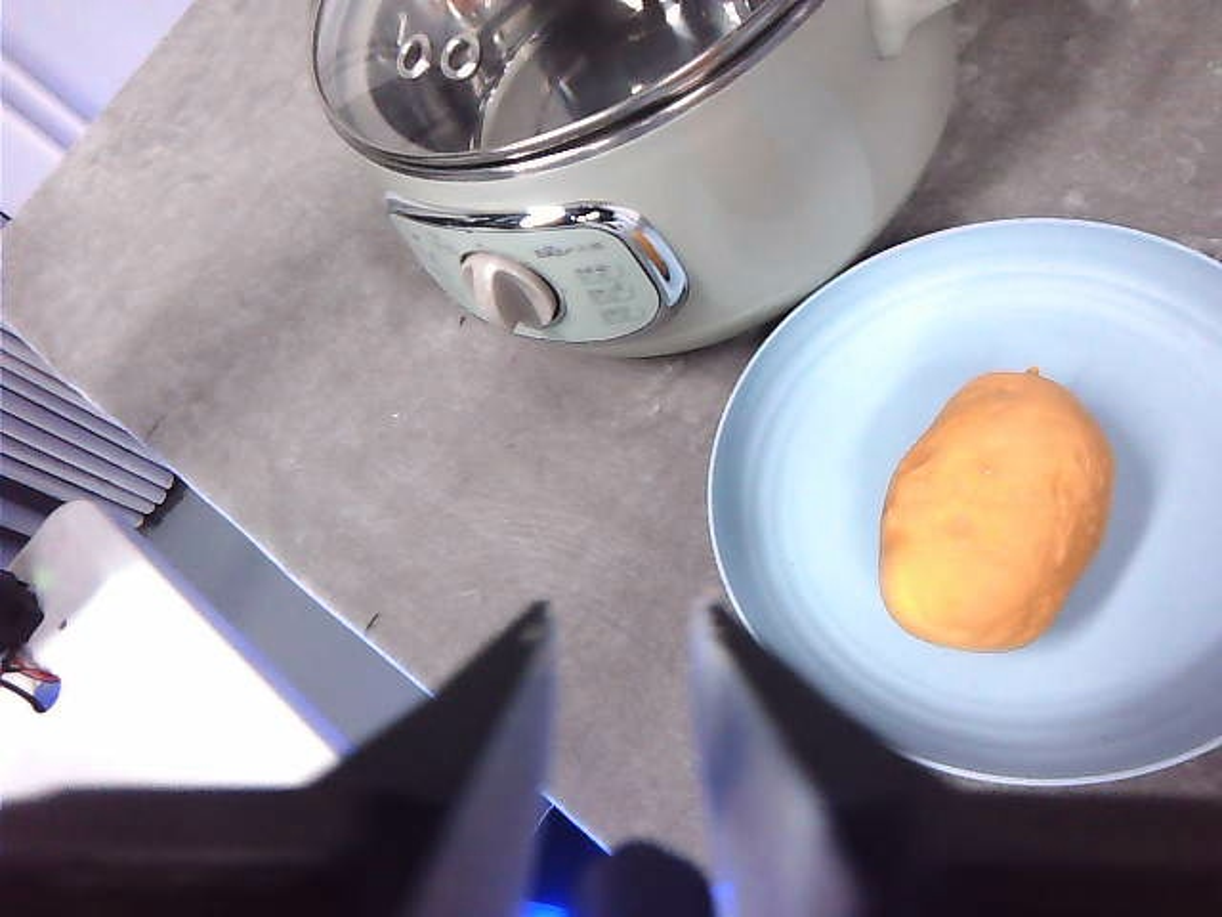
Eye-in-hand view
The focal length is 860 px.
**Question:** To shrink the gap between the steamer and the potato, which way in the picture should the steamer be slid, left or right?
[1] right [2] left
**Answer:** [1]

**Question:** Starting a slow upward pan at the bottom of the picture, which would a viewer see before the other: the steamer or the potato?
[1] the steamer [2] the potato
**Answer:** [2]

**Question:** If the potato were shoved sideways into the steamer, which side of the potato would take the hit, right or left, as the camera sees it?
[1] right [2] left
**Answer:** [2]

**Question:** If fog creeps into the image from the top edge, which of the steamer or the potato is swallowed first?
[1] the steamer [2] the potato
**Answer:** [1]

